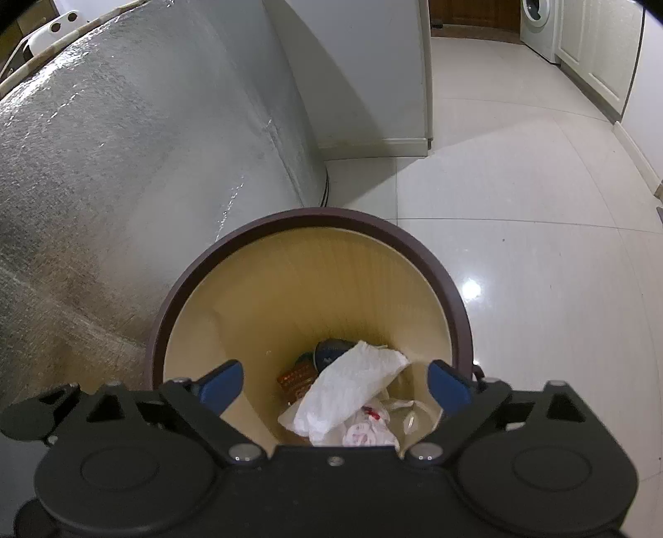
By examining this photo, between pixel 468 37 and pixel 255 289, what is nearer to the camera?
pixel 255 289

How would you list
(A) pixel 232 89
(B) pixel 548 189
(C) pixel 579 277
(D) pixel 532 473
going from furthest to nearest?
(B) pixel 548 189 > (C) pixel 579 277 > (A) pixel 232 89 > (D) pixel 532 473

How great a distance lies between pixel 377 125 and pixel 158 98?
780mm

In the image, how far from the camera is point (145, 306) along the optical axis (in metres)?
0.323

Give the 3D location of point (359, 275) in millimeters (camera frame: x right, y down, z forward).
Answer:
(20, -12, 298)

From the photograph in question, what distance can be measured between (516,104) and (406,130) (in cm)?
73.4

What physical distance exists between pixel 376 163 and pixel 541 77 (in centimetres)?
139.6

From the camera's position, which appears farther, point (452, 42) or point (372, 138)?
point (452, 42)

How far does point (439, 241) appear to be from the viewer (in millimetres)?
822

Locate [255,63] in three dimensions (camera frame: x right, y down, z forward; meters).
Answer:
(-0.179, -0.482, 0.517)

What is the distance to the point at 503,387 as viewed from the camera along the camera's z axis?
0.082m

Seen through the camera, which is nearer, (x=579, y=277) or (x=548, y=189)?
(x=579, y=277)

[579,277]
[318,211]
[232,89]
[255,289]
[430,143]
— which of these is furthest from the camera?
[430,143]

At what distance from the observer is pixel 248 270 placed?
11.29 inches

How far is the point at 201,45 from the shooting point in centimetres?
35.1

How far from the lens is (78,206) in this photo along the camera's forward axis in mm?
220

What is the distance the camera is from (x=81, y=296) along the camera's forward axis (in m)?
0.232

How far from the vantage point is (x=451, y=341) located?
0.192 metres

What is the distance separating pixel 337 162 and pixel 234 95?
0.631 meters

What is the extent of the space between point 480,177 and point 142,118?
37.99 inches

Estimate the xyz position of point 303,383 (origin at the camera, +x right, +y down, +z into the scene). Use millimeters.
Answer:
(-47, 131, 406)

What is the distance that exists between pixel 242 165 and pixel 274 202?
14.1cm

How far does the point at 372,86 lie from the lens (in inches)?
31.37
